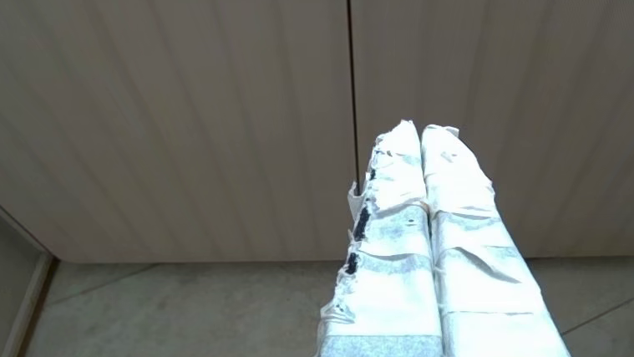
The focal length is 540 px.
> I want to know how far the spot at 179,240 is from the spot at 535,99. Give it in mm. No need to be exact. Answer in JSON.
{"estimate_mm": 487}
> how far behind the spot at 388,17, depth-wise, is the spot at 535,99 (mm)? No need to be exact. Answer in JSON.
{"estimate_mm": 64}
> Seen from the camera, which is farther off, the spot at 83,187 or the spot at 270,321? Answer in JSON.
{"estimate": "spot at 270,321"}
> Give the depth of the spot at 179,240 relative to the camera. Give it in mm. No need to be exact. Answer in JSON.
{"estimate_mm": 742}
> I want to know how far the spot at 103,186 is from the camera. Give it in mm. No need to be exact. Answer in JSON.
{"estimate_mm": 634}
